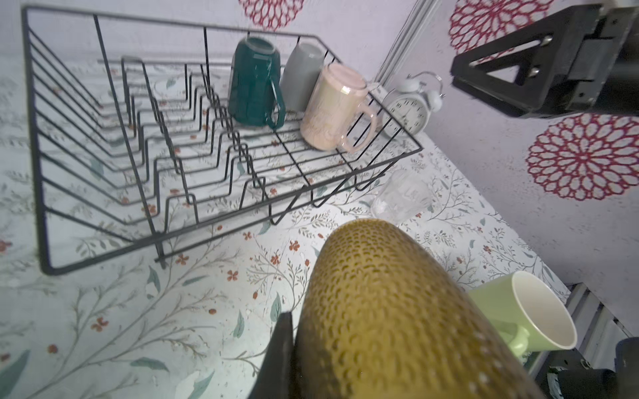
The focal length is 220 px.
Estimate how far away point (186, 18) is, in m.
0.44
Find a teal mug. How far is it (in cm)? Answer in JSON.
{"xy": [256, 93], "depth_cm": 35.0}
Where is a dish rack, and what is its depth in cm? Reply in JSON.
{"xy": [151, 172], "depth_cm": 30.4}
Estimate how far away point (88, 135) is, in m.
0.30
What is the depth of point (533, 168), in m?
0.54
